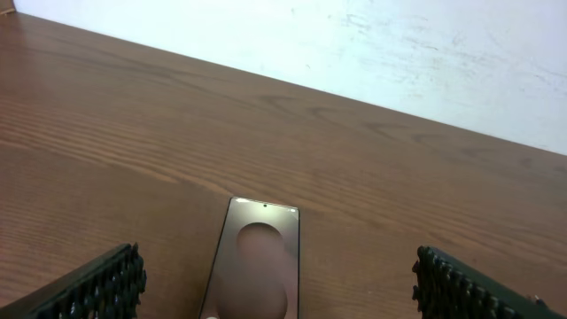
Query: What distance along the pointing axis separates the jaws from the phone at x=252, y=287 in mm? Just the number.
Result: 104
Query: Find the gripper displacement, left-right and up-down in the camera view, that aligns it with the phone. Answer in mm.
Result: 28 to the left, 136 down
